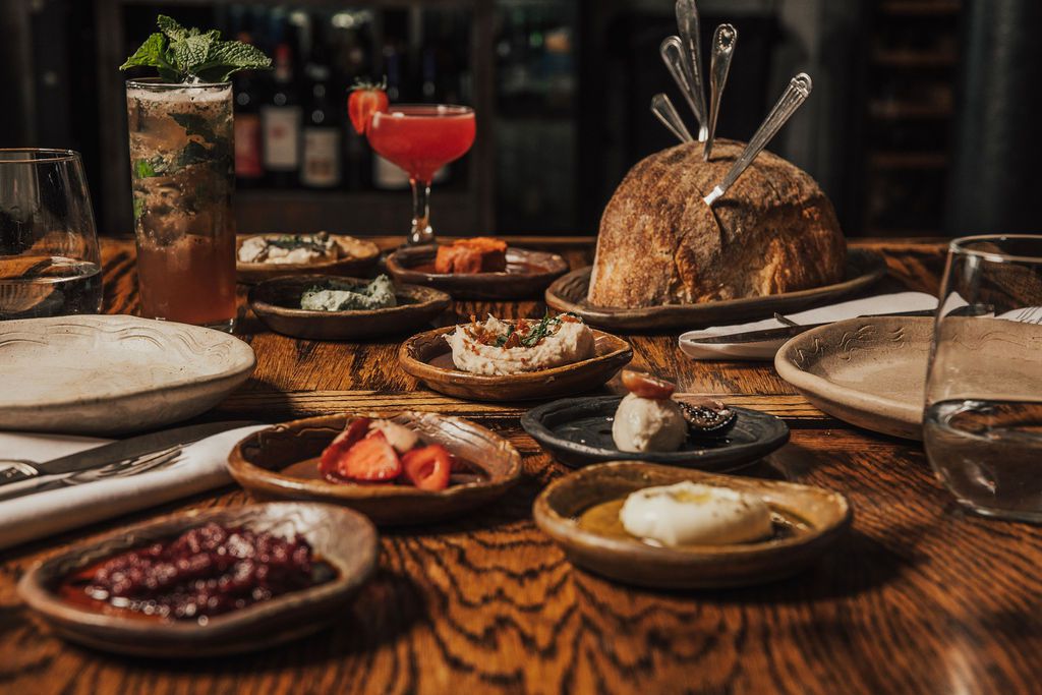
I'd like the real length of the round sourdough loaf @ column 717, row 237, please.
I make the round sourdough loaf @ column 717, row 237 about 6.7 in.

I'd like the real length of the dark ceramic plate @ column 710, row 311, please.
I make the dark ceramic plate @ column 710, row 311 about 9.2 in.

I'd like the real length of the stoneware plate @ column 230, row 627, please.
I make the stoneware plate @ column 230, row 627 about 5.9 in.

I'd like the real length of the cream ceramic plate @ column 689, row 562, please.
I make the cream ceramic plate @ column 689, row 562 about 5.5 in.

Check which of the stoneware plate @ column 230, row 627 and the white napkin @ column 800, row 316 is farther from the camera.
That would be the white napkin.

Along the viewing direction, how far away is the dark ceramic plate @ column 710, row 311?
I'd estimate 47.7 in.

